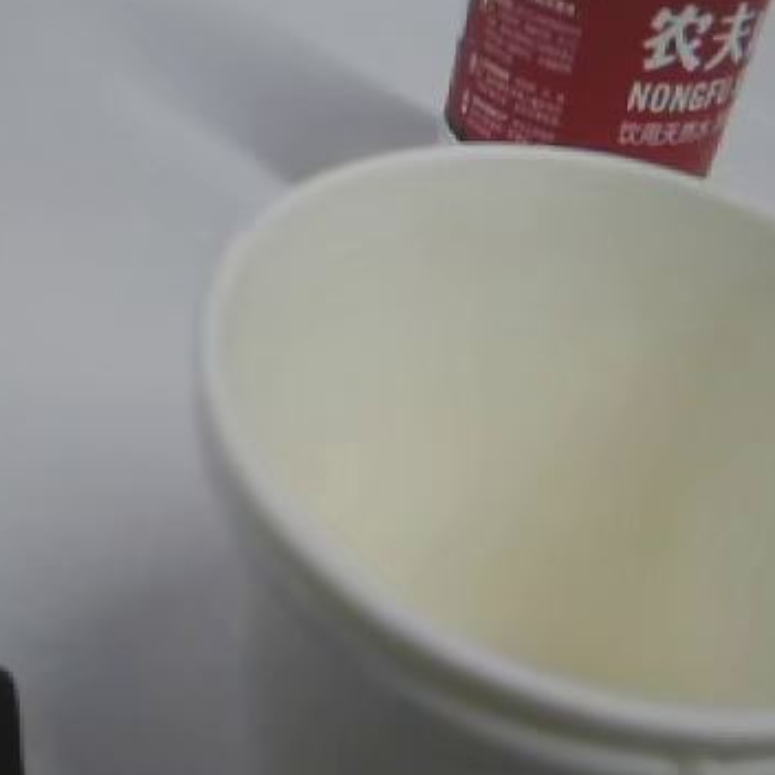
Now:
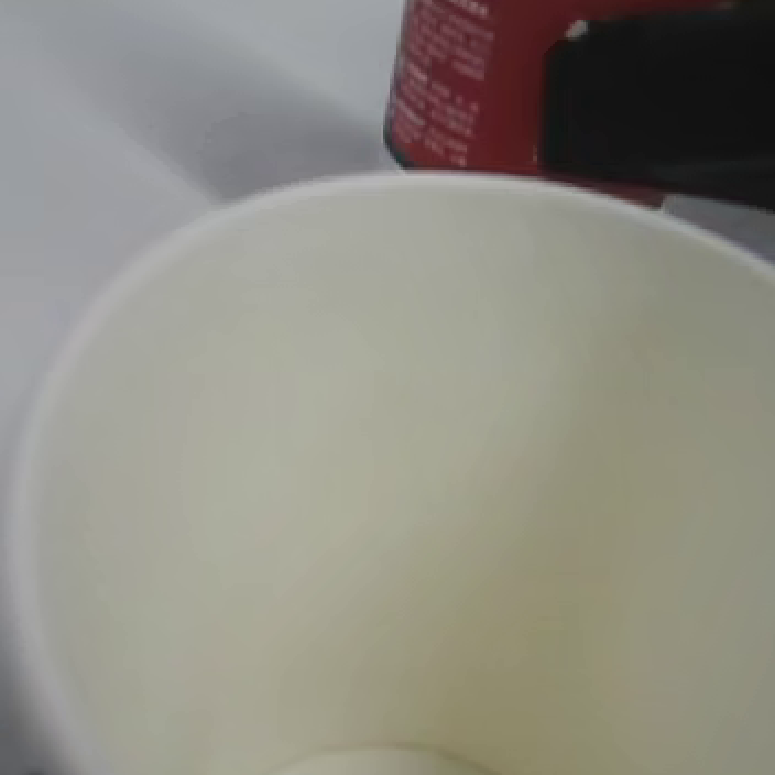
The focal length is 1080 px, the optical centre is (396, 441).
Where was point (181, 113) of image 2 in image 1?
[262, 106]
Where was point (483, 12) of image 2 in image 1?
[570, 10]
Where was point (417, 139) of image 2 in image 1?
[497, 131]
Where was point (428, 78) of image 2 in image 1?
[510, 74]
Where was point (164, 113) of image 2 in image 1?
[246, 107]
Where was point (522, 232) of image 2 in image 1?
[633, 215]
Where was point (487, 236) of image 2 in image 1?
[603, 220]
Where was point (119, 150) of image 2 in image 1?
[209, 144]
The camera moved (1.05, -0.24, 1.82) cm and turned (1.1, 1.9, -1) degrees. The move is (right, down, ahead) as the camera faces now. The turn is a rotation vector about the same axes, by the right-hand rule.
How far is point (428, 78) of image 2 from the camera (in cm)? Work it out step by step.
Match in image 1: (510, 74)
Lens distortion: small
Corrected for the turn = (510, 74) rotated by (-1.1, -1.9, 1) degrees = (479, 100)
Shift in x = 479 - 428 = 51 px
Pixels from centre = 479 - 396 = 83 px
Depth = (focal length * move right - pixels from centre * move ahead) / shift = (1080 * 1.05 - 83 * 1.82) / 51 = (1134 - 151.06) / 51 = 982.94 / 51 = 19.3 cm
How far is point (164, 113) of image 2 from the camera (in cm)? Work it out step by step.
Match in image 1: (246, 107)
Lens distortion: small
Corrected for the turn = (246, 107) rotated by (-1.1, -1.9, 1) degrees = (216, 125)
Shift in x = 216 - 164 = 52 px
Pixels from centre = 216 - 396 = -180 px
Depth = (focal length * move right - pixels from centre * move ahead) / shift = (1080 * 1.05 - (-180) * 1.82) / 52 = (1134 - (-327.6)) / 52 = 1461.6 / 52 = 28.1 cm
